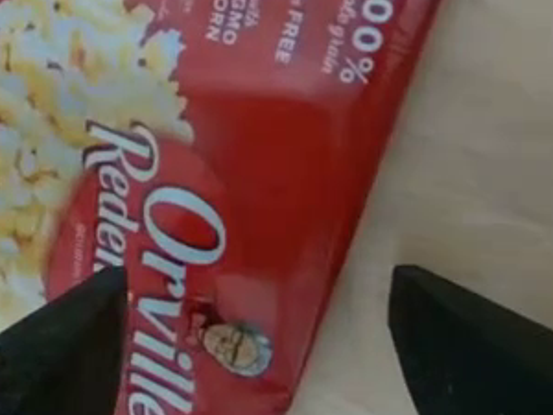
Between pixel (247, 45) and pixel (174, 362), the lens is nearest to pixel (247, 45).
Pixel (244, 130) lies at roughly 10.1cm from the camera.
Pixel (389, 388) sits 11.6cm from the camera.
